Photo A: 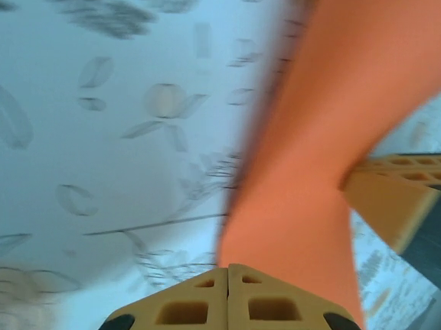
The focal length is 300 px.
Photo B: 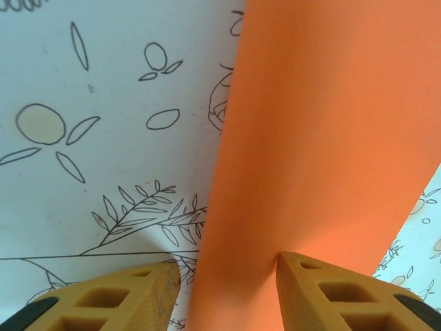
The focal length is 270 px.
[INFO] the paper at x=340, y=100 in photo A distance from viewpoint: 12 centimetres.
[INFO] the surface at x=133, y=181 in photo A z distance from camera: 8 centimetres.
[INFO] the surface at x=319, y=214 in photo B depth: 9 centimetres.
